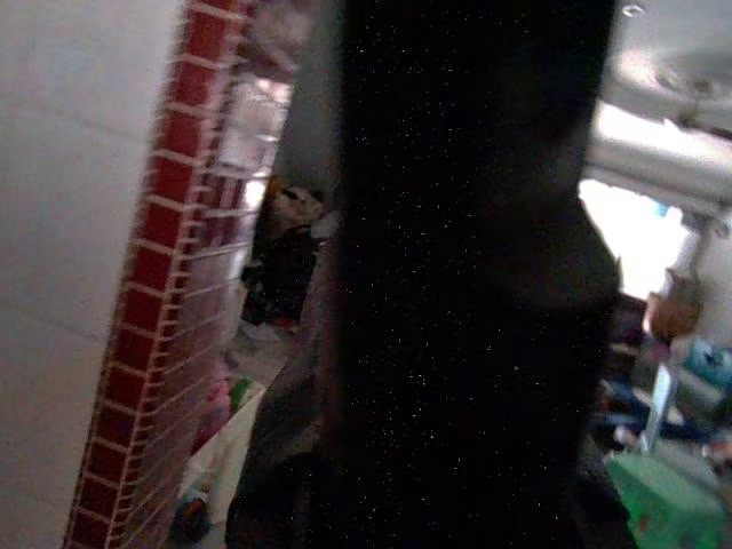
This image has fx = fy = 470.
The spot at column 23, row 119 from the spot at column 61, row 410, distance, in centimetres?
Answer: 32.2 centimetres
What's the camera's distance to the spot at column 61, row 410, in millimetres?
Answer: 531 millimetres
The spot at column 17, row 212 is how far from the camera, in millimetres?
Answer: 498 millimetres
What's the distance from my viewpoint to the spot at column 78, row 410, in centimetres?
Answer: 52.6 centimetres
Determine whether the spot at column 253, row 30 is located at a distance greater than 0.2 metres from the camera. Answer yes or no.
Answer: yes
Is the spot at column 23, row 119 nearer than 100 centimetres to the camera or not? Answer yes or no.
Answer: yes
